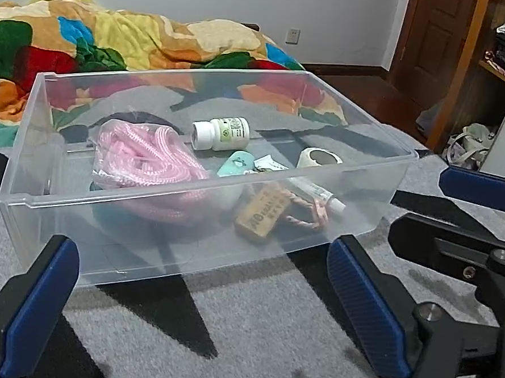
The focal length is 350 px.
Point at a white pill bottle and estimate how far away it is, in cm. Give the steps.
Pixel: (220, 133)
Edges: (191, 136), (250, 133)
Size in the image = √((250 − 191)² + (136 − 133)²) = 59 px
Real size ≈ 5.4 cm
Distance from the camera = focal length × real size / size in the image = 350 × 5.4 / 59 = 32.0 cm
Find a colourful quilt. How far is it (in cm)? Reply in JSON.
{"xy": [113, 45], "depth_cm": 80.1}
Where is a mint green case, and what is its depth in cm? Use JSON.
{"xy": [235, 164], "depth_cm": 28.5}
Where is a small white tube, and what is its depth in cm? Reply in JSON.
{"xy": [317, 192], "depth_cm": 19.8}
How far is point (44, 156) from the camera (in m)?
0.227
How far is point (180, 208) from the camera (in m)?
0.169
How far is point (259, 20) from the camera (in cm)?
190.7
